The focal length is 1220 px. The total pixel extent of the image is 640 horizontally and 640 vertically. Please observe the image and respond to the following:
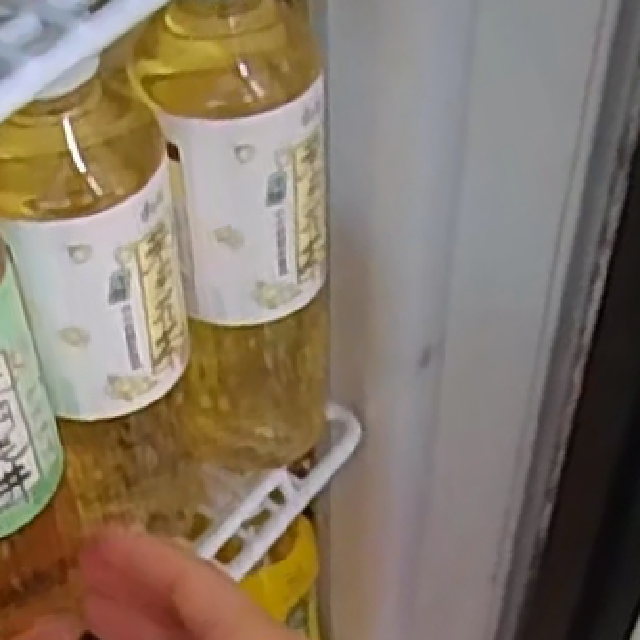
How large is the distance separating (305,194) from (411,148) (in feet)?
0.12

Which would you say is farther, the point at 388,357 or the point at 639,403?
the point at 388,357

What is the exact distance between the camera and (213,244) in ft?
1.31

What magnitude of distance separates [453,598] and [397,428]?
110 millimetres

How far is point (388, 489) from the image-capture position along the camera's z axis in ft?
1.76

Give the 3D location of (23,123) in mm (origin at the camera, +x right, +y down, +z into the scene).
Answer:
(-82, -54, 332)

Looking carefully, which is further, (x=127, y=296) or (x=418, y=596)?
(x=418, y=596)

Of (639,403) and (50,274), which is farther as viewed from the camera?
(639,403)

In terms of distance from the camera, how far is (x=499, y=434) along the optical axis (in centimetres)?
48.0

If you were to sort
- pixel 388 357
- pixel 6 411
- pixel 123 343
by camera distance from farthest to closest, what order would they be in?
pixel 388 357
pixel 123 343
pixel 6 411

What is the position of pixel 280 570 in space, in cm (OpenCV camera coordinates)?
(-1.9, 12.0, 58.4)

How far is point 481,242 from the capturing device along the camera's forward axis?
1.363ft

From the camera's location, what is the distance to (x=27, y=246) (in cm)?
34.0

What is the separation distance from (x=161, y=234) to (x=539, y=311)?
141 millimetres

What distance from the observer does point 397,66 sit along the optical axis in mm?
381

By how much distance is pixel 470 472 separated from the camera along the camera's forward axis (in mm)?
503

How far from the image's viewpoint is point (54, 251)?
339mm

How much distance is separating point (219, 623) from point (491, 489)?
180 mm

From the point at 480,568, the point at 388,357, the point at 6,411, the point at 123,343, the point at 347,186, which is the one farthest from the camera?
the point at 480,568

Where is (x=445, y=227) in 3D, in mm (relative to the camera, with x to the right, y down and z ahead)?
(42, -32, 420)

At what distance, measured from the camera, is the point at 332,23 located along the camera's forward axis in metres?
0.40

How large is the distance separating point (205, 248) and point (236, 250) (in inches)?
0.41

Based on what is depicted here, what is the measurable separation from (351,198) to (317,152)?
0.172 ft
